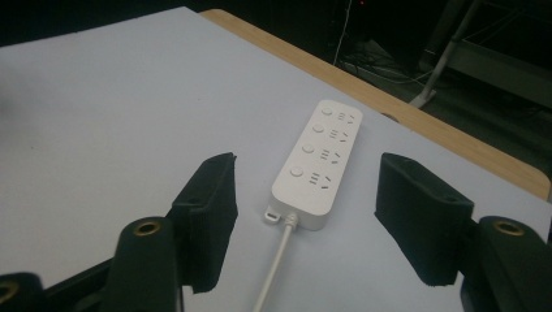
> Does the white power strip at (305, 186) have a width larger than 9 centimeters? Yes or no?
No.
